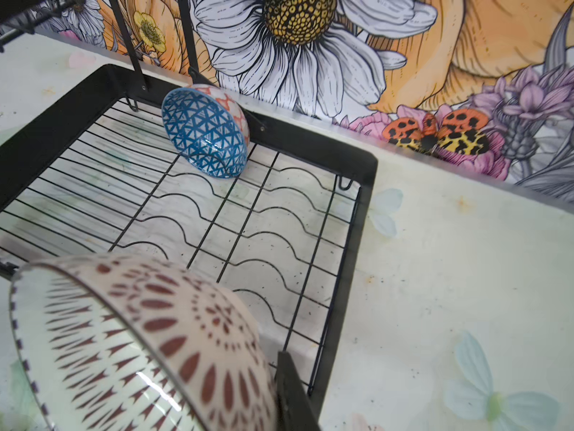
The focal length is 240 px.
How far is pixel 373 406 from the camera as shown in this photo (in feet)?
0.790

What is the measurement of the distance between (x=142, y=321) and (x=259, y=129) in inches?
12.58

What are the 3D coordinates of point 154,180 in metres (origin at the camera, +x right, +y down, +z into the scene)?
(-0.185, -0.045, 0.320)

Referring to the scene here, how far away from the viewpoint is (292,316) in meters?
0.249

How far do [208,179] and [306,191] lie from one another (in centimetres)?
13.4

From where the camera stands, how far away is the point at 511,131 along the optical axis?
385 millimetres

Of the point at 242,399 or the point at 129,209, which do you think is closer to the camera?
the point at 242,399

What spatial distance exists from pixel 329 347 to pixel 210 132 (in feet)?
0.960

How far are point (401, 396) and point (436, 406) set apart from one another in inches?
1.38

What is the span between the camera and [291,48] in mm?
387

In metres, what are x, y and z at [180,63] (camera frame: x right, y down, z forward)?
(-0.211, -0.278, 0.471)

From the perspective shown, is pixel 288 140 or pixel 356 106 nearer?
pixel 288 140

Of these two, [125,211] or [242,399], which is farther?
[125,211]

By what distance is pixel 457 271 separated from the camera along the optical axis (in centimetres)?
32.9

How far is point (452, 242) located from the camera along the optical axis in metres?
0.349

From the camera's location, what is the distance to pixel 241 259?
26.9cm

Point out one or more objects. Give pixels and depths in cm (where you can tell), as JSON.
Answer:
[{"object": "blue triangle bowl", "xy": [205, 130], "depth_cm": 33.8}, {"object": "black dish rack", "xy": [366, 179]}]

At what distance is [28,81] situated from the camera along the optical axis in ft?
1.313
